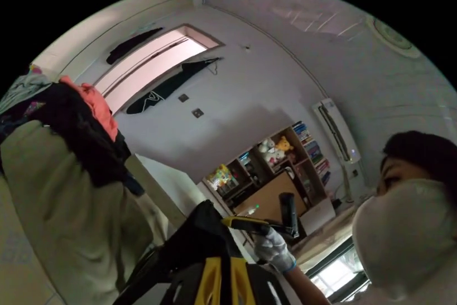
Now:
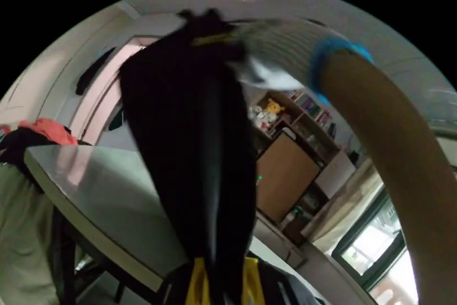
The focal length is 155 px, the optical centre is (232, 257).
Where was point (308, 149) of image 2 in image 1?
[301, 190]
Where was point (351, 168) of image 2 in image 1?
[331, 214]
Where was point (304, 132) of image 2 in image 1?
[302, 174]
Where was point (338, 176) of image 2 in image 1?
[319, 218]
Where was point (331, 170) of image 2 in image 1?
[314, 211]
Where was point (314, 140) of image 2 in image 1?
[308, 184]
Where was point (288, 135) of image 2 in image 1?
[289, 174]
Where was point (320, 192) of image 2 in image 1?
[301, 228]
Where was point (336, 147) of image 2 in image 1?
[324, 193]
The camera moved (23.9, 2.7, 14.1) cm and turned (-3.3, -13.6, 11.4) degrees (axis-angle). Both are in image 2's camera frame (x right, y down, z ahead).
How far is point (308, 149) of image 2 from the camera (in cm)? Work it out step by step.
Match in image 1: (301, 190)
Lens distortion: too large to triangulate
Depth ≈ 135.4 cm
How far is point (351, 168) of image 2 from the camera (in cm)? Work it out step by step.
Match in image 1: (331, 214)
Lens distortion: too large to triangulate
Depth ≈ 130.4 cm
